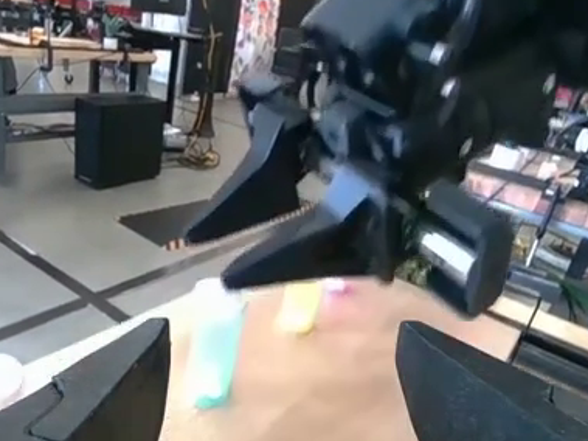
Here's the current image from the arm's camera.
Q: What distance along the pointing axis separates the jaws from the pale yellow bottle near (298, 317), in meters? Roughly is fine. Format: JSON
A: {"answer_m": 0.20}
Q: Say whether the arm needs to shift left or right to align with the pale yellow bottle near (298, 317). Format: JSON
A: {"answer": "right"}
